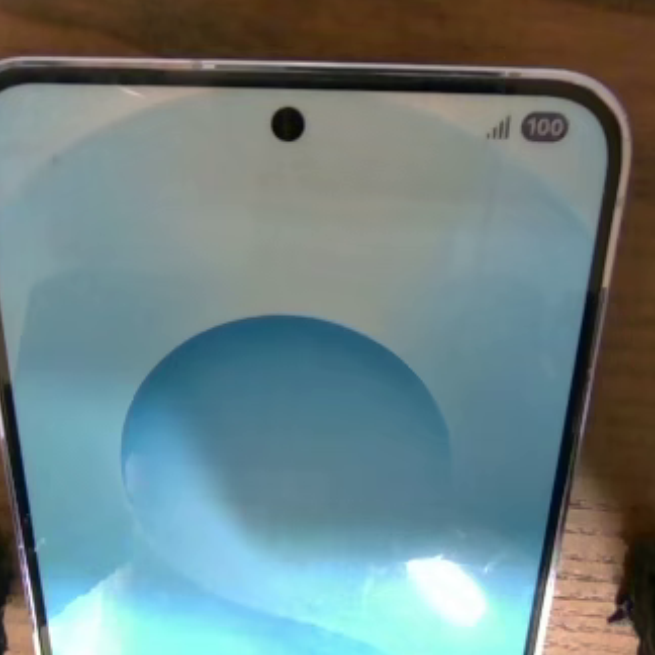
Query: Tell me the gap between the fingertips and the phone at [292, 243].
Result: Approx. 5.0 centimetres.
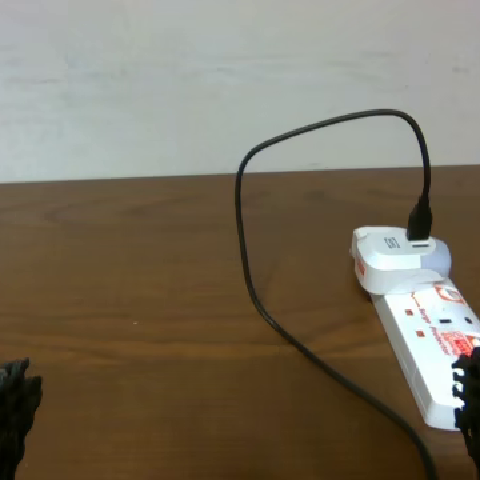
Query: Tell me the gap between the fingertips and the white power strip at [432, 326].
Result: Approx. 24.5 centimetres.
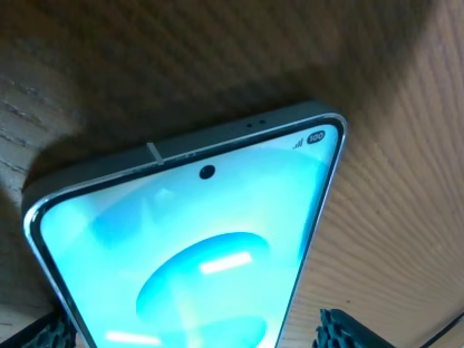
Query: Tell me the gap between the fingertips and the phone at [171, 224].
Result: Approx. 3.5 centimetres.
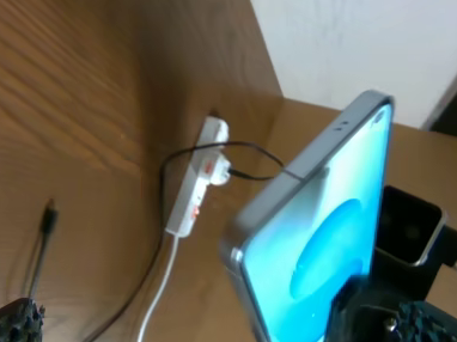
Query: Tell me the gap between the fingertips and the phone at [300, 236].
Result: Approx. 3.6 centimetres.
